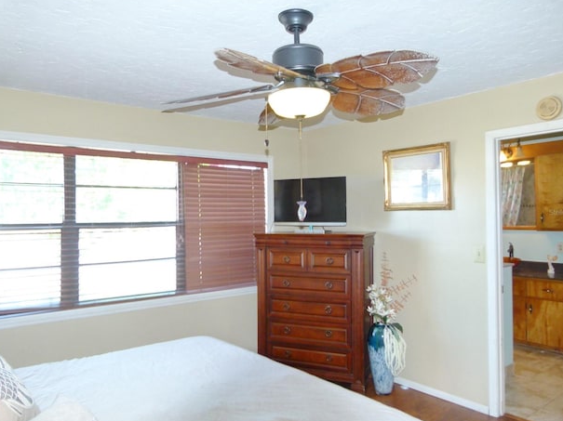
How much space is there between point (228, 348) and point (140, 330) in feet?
4.38

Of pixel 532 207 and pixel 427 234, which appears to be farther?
pixel 532 207

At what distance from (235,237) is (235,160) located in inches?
28.9

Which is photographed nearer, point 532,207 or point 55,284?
point 55,284

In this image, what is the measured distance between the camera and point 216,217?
13.0 feet

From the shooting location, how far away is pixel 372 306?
358 centimetres

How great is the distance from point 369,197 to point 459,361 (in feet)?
5.07

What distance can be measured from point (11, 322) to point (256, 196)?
2.24 meters

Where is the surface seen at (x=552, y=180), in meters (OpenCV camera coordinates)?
(2.96, -0.33, 4.64)

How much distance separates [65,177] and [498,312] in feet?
10.9

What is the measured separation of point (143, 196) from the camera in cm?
358

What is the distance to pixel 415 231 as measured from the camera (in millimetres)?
3557

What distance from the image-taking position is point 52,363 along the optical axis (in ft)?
7.54

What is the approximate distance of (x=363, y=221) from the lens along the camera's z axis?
157 inches

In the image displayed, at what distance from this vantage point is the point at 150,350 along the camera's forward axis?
2.45 meters

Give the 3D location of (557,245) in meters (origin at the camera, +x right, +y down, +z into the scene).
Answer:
(3.08, 0.39, 4.73)

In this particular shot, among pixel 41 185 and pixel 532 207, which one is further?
pixel 532 207

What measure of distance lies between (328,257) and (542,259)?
2.93m

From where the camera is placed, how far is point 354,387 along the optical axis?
339cm

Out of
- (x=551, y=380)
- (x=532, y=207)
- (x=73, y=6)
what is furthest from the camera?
(x=532, y=207)

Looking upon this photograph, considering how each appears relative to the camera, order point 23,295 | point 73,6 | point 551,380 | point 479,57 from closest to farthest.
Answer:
1. point 73,6
2. point 479,57
3. point 23,295
4. point 551,380

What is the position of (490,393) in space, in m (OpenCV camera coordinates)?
(1.51, 1.32, 3.07)

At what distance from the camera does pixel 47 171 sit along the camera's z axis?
3145 millimetres
